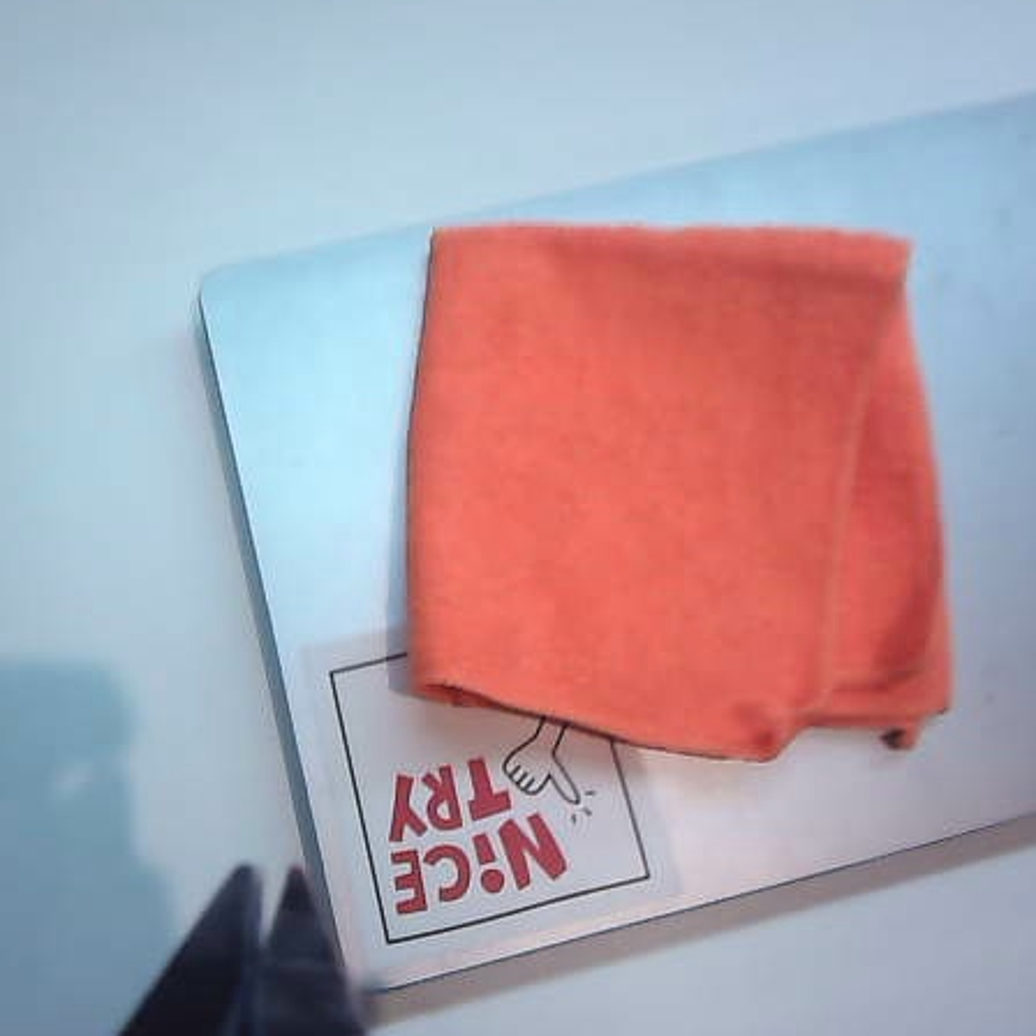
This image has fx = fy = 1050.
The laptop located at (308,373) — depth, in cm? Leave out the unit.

33.8

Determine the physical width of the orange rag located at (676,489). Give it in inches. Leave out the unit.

6.1

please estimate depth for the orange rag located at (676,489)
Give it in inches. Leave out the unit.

12.2

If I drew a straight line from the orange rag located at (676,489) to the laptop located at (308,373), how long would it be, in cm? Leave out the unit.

12.0

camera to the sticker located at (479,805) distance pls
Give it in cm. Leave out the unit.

30.0

